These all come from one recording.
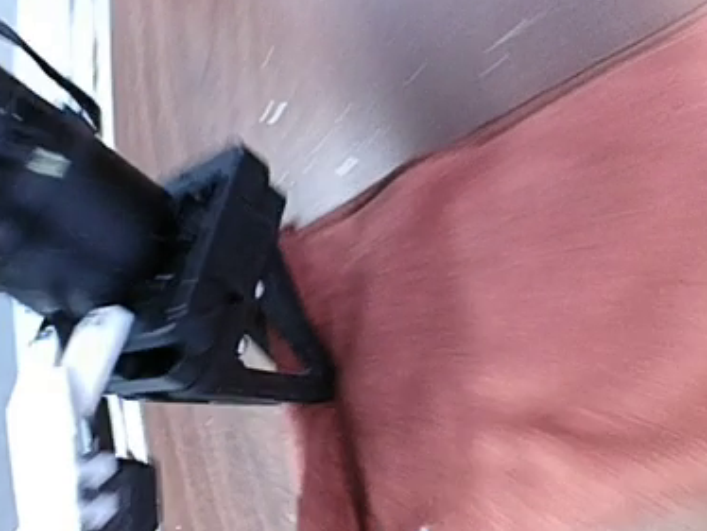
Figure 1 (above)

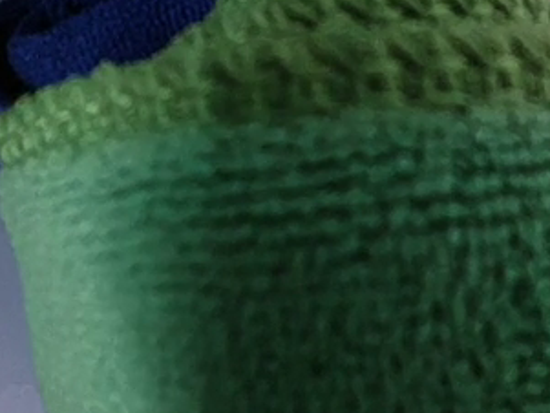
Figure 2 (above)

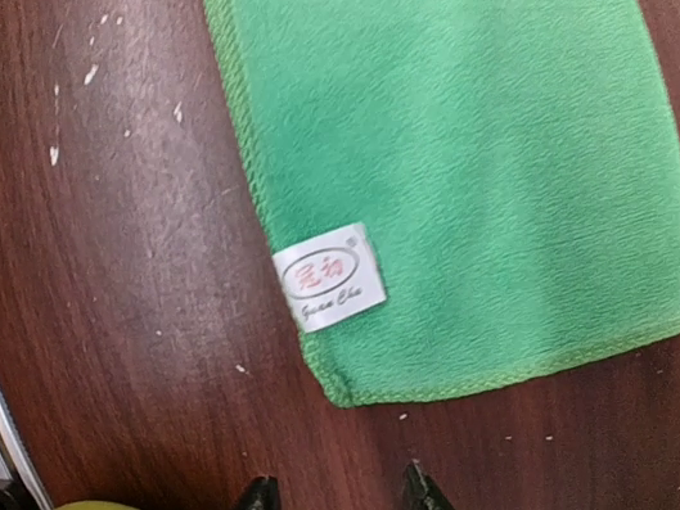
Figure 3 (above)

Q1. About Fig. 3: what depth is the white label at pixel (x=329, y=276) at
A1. 5.2 in

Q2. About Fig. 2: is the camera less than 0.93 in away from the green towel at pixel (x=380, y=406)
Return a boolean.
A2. false

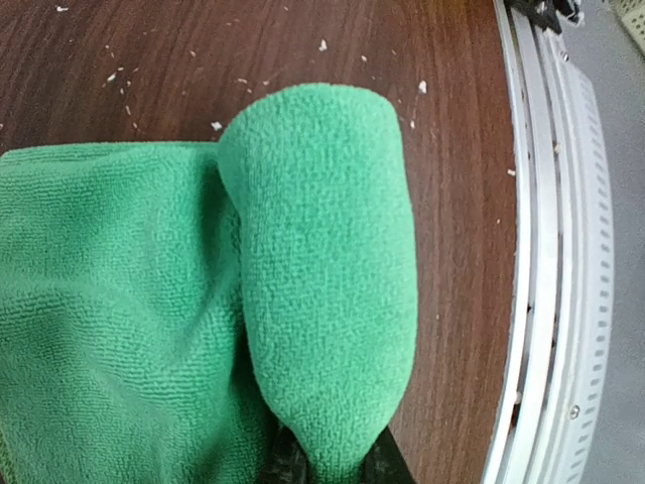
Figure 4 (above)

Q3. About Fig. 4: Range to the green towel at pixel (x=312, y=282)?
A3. 2.8 in

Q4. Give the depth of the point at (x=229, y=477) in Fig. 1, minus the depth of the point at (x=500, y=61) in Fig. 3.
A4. 6.4 in

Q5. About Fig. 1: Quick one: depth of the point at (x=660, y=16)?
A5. 8.2 in

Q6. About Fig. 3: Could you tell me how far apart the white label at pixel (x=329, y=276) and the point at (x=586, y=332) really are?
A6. 3.7 in

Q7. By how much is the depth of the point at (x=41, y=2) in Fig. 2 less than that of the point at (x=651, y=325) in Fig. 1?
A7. 4.4 in

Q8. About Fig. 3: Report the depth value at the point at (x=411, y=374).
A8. 5.5 in

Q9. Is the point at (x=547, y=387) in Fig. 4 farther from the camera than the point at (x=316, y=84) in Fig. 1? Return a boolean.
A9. false

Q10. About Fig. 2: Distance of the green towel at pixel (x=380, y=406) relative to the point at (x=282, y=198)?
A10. 0.7 in

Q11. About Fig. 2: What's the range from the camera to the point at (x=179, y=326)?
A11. 1.9 in

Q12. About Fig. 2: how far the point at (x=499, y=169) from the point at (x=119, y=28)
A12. 2.4 in

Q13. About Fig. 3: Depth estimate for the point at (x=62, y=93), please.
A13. 5.2 in

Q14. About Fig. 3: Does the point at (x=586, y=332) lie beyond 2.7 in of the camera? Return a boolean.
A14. true

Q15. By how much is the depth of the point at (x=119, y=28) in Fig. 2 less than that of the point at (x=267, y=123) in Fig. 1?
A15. 8.7 in

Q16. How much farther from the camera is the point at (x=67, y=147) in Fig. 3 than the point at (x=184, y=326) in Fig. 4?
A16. 1.8 in

